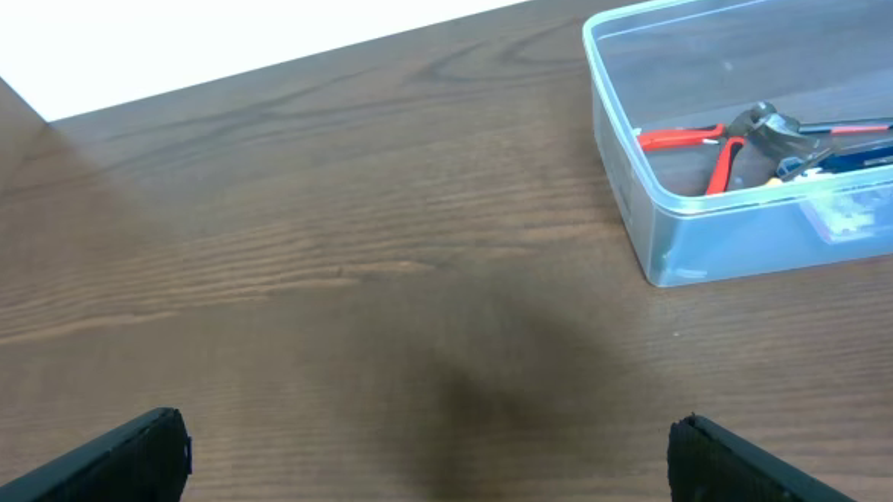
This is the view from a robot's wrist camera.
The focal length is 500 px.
Q1. In the camera on the hand, the container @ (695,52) is how much up or down from the gripper center line? Reply in plain English.
A1. Approximately 5.3 cm up.

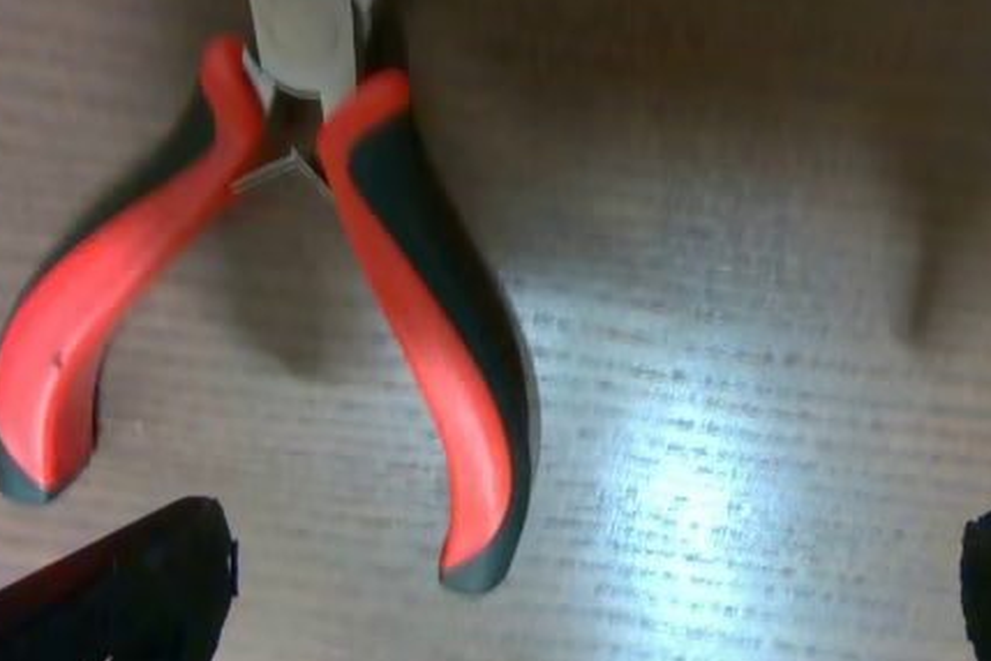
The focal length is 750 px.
Q2. In the camera on the hand, the pliers are how much up or down from the gripper center line? Reply in plain English.
A2. Approximately 2.7 cm up.

